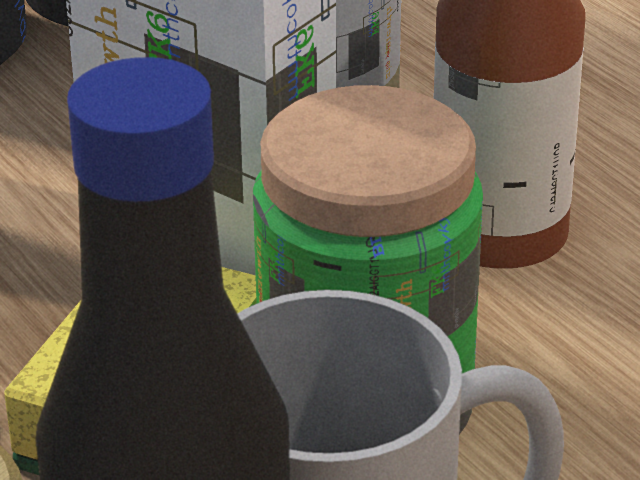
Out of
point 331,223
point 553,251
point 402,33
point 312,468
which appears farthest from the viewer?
point 402,33

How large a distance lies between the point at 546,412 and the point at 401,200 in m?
0.079

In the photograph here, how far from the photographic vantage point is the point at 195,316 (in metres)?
0.448

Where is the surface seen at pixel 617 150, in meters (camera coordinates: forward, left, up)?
(0.827, -0.121, 0.036)

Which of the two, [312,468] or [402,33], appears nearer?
[312,468]

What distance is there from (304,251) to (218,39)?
0.087 metres

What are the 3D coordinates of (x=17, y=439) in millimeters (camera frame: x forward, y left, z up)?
(665, 99, -65)

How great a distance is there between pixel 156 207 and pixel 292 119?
21.7cm

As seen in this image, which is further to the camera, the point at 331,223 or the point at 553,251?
the point at 553,251

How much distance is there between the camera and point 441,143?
0.630 metres

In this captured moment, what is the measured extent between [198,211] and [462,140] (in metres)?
0.209

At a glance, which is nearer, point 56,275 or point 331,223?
point 331,223

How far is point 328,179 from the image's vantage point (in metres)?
0.614

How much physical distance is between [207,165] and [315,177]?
184 mm

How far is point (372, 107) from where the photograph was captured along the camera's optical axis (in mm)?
647

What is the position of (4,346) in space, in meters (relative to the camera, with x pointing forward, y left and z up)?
(0.728, 0.113, -0.038)

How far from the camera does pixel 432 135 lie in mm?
633

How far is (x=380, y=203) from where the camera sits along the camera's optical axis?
23.89 inches

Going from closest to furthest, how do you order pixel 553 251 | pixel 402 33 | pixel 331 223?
pixel 331 223
pixel 553 251
pixel 402 33

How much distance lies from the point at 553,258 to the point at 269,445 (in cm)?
31.6

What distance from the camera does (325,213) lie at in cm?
61.2

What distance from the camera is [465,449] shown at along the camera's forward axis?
681 mm

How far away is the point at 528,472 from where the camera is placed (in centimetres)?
59.4
